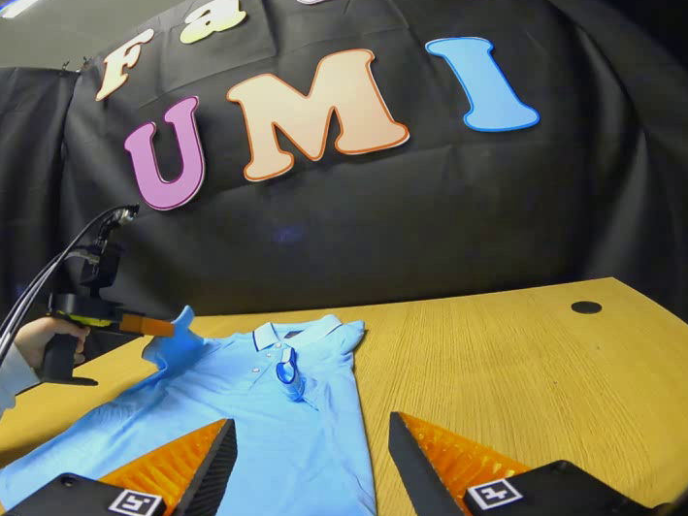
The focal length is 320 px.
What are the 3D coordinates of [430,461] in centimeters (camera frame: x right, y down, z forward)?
(3.6, 8.6, 9.1)

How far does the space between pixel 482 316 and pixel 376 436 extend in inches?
12.27

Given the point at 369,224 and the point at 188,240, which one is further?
the point at 188,240

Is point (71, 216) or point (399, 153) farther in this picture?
point (71, 216)

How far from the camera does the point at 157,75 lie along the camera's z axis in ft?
2.030

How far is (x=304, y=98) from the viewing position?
59.2cm

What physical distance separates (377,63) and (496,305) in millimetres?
597

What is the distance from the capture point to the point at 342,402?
281 millimetres

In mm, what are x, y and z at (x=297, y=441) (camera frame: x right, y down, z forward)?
(-39, 190, 234)

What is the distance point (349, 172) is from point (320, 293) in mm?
308

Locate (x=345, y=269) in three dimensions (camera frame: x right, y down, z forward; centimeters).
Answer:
(0.5, 2.7, 66.1)

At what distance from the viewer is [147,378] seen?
0.365 meters

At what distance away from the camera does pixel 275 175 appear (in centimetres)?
64.3

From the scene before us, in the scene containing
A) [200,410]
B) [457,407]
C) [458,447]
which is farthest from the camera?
[200,410]

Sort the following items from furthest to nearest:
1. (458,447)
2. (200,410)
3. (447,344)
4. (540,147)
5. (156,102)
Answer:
(156,102) > (540,147) > (447,344) > (200,410) > (458,447)

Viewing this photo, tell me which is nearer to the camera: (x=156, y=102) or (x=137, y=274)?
(x=156, y=102)

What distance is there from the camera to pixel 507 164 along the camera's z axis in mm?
520

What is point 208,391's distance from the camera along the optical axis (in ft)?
1.115

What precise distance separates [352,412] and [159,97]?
93.0cm

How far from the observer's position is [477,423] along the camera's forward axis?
0.217 metres

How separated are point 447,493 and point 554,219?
62.6 cm

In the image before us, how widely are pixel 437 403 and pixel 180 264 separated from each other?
0.733m

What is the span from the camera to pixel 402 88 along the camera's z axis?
545mm
